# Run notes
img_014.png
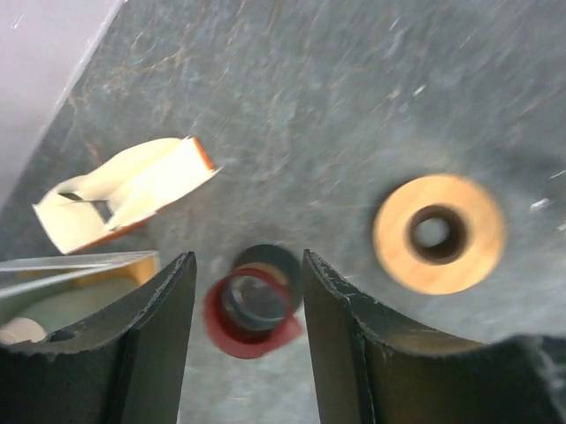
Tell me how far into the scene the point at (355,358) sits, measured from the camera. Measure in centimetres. 8.0cm
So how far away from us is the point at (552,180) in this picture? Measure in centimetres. 40.6cm
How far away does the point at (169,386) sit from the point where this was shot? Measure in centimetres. 10.2cm
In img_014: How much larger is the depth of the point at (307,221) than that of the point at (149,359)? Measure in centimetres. 35.1cm
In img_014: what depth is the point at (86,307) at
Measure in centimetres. 34.9cm
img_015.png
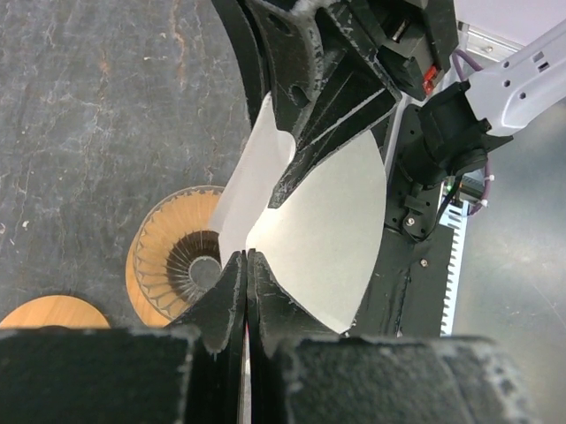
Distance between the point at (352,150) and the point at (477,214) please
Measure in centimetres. 43.1cm
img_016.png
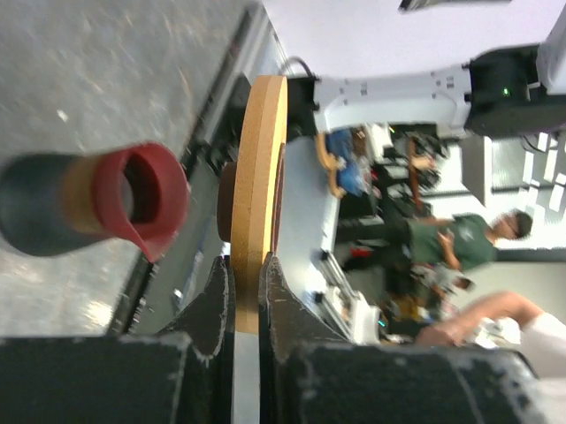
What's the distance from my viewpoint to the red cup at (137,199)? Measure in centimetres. 31.1cm
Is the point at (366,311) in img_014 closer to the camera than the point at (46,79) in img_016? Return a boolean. true
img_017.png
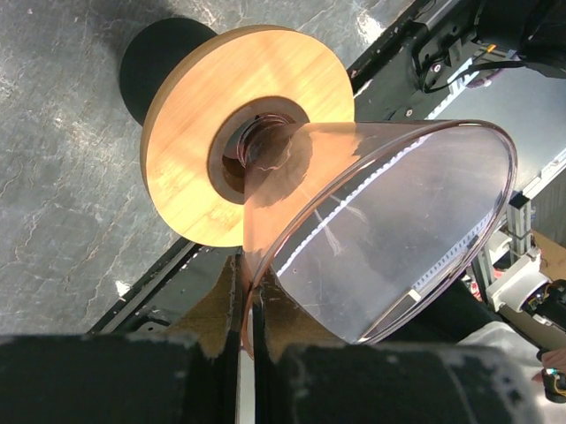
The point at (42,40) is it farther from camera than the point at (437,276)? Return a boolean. true
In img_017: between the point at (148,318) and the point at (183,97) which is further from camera the point at (148,318)
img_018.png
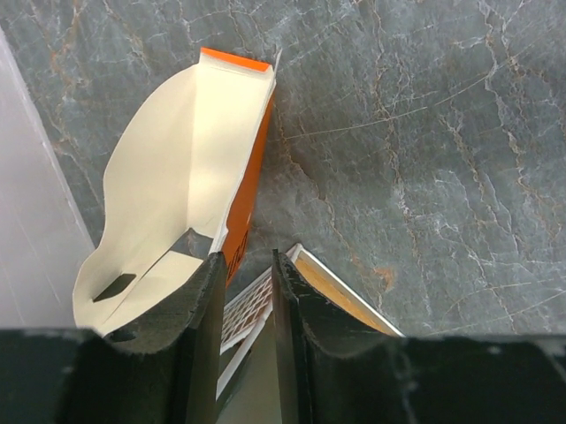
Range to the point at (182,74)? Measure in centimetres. 21.8cm
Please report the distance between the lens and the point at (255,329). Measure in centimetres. 21.0cm
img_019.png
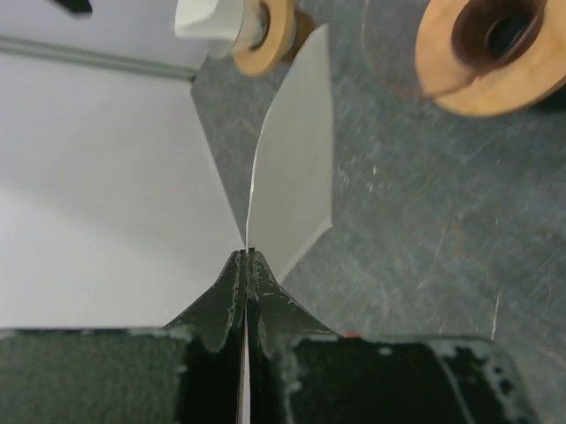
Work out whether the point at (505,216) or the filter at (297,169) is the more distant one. the point at (505,216)
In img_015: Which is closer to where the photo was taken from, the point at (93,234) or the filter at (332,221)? the filter at (332,221)
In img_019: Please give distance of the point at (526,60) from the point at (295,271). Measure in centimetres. 47.9cm
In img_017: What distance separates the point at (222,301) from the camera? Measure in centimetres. 9.4cm
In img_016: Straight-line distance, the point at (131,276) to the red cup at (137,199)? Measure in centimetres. 13.8cm
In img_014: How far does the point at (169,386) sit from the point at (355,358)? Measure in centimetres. 5.4cm
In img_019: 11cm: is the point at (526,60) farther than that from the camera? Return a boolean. true
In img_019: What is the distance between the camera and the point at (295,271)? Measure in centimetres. 67.5cm
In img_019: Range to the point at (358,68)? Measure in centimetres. 55.0cm
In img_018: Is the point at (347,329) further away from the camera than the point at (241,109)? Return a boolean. false
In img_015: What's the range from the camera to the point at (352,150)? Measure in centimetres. 18.2cm
